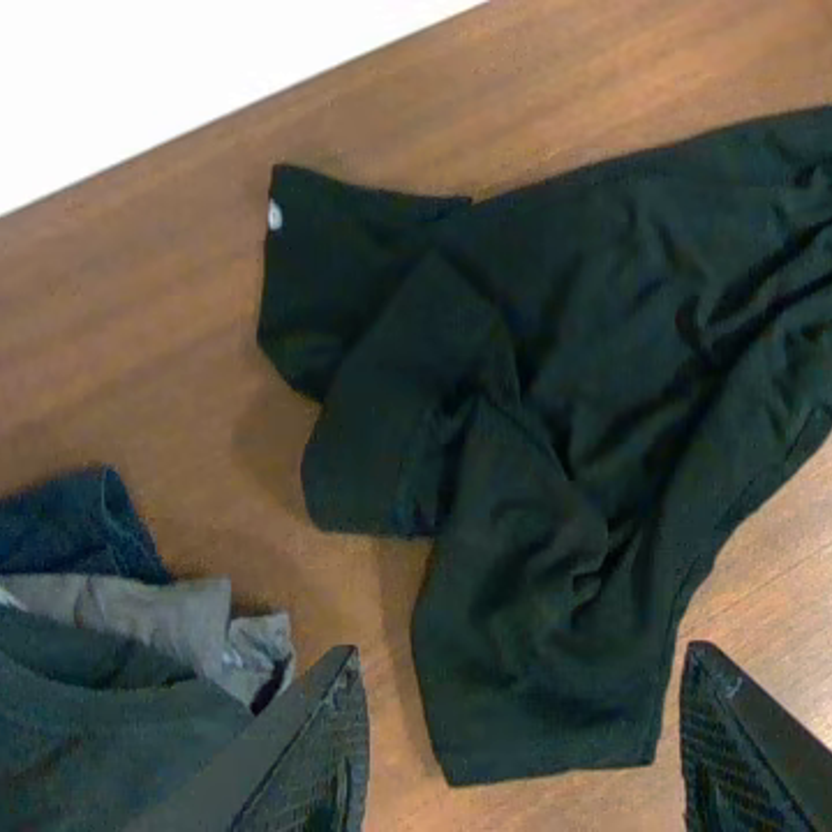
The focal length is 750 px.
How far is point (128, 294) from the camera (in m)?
0.511
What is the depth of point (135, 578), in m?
0.450
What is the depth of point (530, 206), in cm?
54.4
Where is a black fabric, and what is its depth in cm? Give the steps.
Position in the image: (585, 347)
Opposite edges: (614, 161), (670, 671)
Size in the image = √((670 − 614)² + (671 − 161)²) = 513 px
Real size ≈ 36.2 cm
Depth = focal length × real size ÷ size in the image = 750 × 36.2 ÷ 513 = 52.9 cm
